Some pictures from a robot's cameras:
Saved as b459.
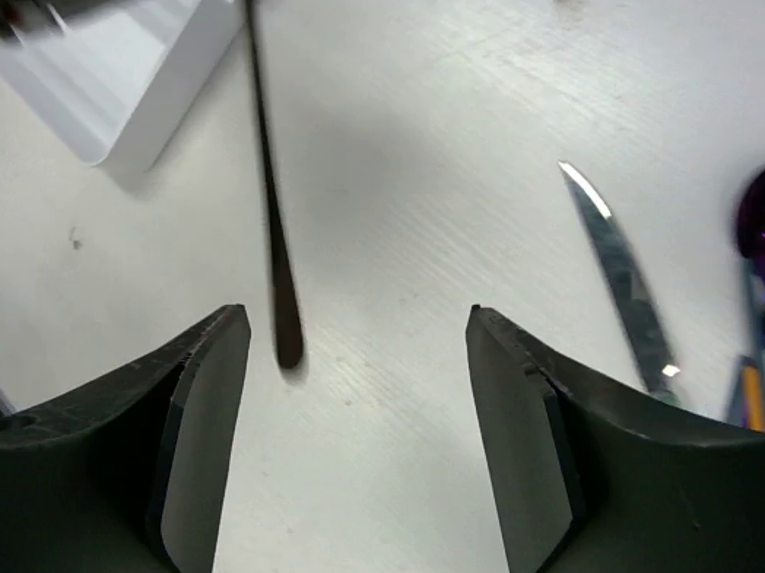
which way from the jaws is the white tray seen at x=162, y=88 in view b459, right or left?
left
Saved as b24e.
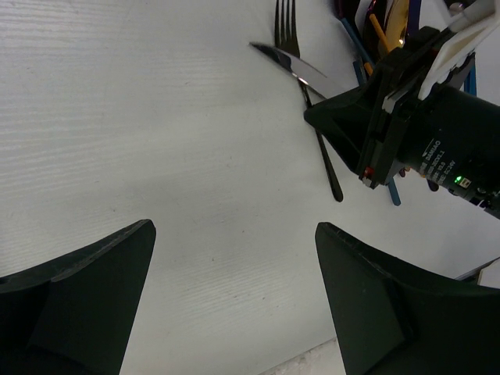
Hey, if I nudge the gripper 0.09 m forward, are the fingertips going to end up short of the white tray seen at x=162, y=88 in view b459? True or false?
true
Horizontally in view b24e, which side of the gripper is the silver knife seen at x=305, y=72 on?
right
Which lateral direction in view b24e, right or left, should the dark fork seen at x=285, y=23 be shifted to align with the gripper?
left
